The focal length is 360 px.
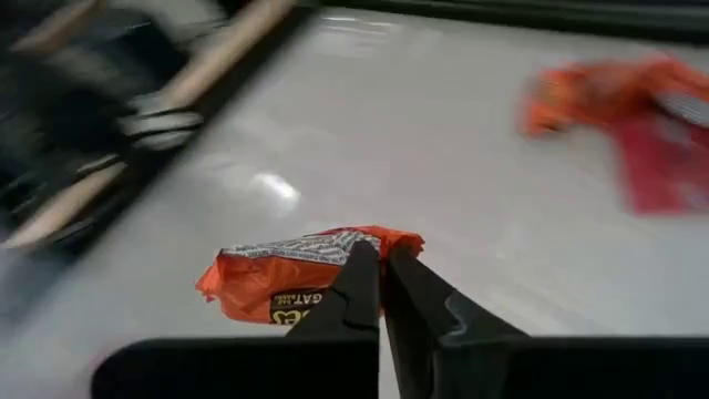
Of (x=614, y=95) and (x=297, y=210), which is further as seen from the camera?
(x=297, y=210)

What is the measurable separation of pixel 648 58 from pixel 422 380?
35.0cm

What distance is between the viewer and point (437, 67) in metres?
0.388

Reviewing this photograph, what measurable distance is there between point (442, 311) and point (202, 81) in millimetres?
580

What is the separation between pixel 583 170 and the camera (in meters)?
0.264

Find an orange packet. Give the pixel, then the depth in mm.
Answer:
[289,284], 103 mm

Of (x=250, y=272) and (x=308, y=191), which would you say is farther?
(x=308, y=191)

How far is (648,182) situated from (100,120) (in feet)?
1.760

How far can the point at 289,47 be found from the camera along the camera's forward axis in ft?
1.782

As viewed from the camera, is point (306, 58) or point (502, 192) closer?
point (502, 192)

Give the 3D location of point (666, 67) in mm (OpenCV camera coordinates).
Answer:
(214, -91, 244)

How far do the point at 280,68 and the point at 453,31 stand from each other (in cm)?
24.8

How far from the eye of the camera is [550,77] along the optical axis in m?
0.303

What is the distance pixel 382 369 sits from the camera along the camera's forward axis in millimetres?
246

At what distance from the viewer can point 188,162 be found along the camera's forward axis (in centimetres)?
48.5

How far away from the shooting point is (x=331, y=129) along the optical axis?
1.323 feet

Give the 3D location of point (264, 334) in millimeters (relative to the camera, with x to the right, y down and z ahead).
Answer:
(-75, 113, 299)

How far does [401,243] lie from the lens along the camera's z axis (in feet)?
0.332
